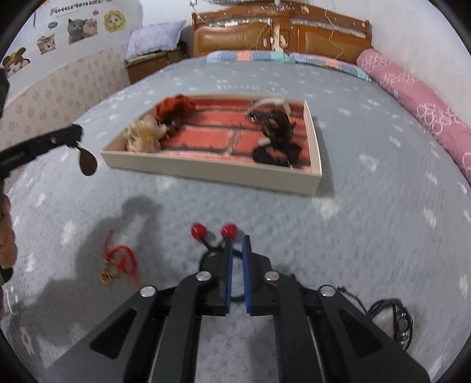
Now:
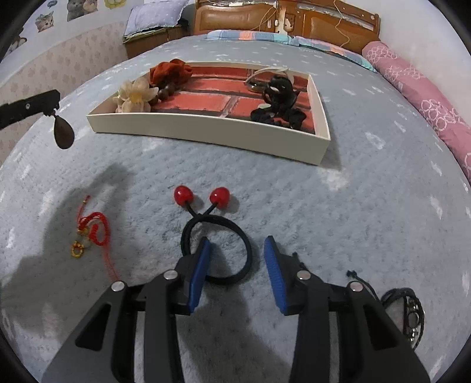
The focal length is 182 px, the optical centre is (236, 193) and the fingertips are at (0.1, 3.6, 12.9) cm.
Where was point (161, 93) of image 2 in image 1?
[169, 129]
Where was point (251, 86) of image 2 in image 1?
[251, 118]
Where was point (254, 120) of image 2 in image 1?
[255, 158]
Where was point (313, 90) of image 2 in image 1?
[308, 118]
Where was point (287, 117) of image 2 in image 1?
[284, 151]
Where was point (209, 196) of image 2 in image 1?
[220, 231]
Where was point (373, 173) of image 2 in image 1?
[364, 197]
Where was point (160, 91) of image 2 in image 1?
[167, 128]
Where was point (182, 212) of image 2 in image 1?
[198, 245]
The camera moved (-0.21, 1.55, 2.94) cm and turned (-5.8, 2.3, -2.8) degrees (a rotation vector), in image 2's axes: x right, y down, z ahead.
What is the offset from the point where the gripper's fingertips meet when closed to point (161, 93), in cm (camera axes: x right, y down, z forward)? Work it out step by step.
Same point in image 1: (169, 129)
Lens distortion: too large to triangulate
Depth: about 24.5 cm
Right of the camera: about -12.2 cm
Down from the camera: about -16.3 cm
Offset = (right, down, depth) - fingertips = (-12.2, -16.3, 24.5) - (0.1, 3.6, 12.9) = (-12.3, -19.9, 11.6) cm
If I closed now, would that point be between the fingertips? no
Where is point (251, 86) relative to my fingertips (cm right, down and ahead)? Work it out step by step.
Same point in image 1: (251, 118)
Lens distortion: too large to triangulate
Depth: about 26.9 cm
Right of the camera: about 2.6 cm
Down from the camera: about -18.1 cm
Offset = (right, down, depth) - fingertips = (2.6, -18.1, 26.9) - (0.1, 3.6, 12.9) = (2.5, -21.7, 14.0) cm
If I closed now, would that point be between the fingertips? no
